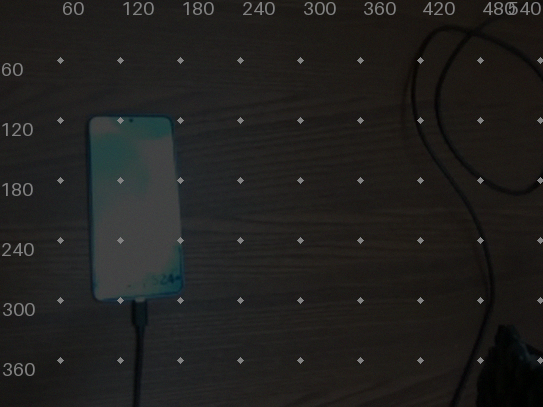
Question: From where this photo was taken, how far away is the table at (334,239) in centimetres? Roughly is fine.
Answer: Approximately 53 centimeters.

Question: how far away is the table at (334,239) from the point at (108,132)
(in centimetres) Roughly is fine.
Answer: Approximately 24 centimeters.

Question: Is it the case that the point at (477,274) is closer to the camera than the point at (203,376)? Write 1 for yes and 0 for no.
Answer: 0

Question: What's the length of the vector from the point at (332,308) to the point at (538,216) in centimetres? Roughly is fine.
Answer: Approximately 28 centimeters.

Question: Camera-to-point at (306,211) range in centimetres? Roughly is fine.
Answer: Approximately 52 centimeters.

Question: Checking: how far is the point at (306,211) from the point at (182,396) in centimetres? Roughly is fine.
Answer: Approximately 20 centimeters.

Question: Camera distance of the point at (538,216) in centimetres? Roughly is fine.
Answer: Approximately 63 centimeters.

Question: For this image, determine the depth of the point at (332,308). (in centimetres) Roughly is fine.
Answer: Approximately 52 centimeters.

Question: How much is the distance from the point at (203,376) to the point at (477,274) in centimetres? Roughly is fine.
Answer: Approximately 31 centimeters.

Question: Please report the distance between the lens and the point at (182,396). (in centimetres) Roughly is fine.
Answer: Approximately 46 centimeters.

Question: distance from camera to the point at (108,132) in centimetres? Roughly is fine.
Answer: Approximately 45 centimeters.

